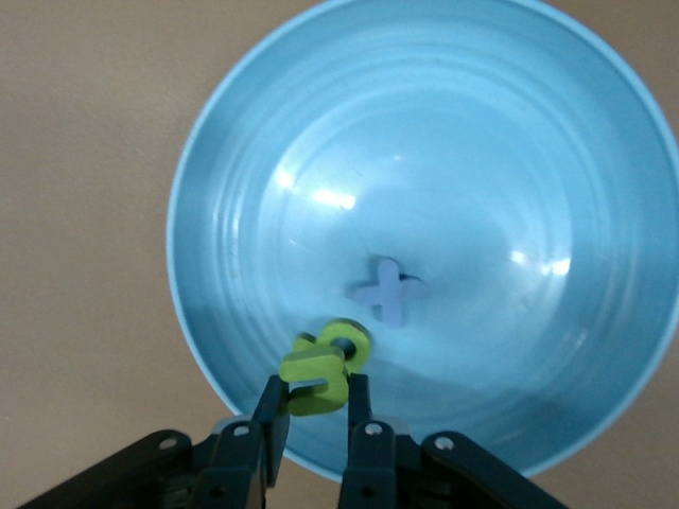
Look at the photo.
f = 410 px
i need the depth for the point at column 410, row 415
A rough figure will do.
About 19 centimetres
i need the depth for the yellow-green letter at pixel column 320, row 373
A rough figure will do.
About 15 centimetres
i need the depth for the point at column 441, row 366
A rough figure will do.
About 18 centimetres
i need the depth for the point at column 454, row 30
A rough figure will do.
About 16 centimetres
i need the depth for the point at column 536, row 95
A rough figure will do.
About 16 centimetres
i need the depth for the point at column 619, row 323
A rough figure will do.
About 16 centimetres
